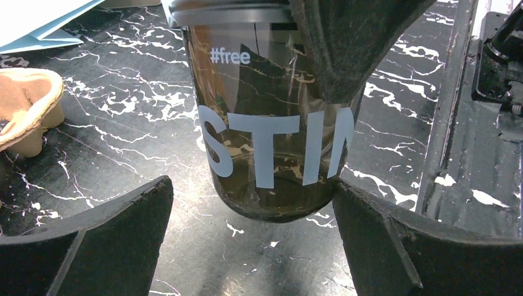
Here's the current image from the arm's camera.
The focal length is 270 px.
Does the lidless dark cup near [278, 132] have to shift right to be in line with the gripper, which stays put?
1) Yes
2) No
2)
Image-space vertical direction needed to move the lidless dark cup near [278, 132] onto the black lid near [193, 12]: up or down?
1) up
2) down
1)
To bring the lidless dark cup near [278, 132] to the black lid near [193, 12], is the motion to the right or to the left in the image?
1) left
2) right
1)
